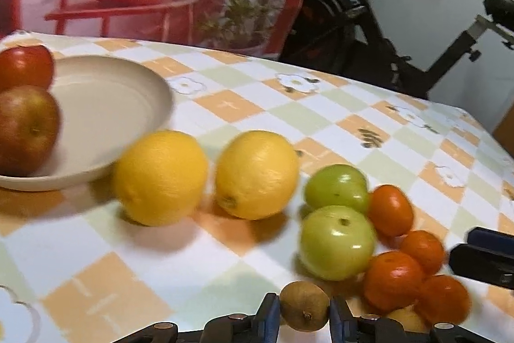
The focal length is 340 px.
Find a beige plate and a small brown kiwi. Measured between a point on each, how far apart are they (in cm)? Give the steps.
Beige plate: at (111, 100), depth: about 26.0 cm
Small brown kiwi: at (303, 301), depth: about 14.8 cm
Difference in the image plane: about 22.7 cm
Depth difference = 26.0 - 14.8 = 11.2 cm
Straight-line distance = sqrt(difference in the image plane^2 + depth difference^2) = sqrt(22.7^2 + 11.2^2) = 25.3 cm
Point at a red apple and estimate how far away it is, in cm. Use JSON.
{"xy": [33, 72], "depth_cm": 19.4}
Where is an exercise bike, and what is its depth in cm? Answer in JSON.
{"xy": [323, 41], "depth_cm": 126.5}
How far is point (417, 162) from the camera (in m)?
0.376
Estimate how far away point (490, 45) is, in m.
1.145
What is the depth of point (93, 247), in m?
0.173
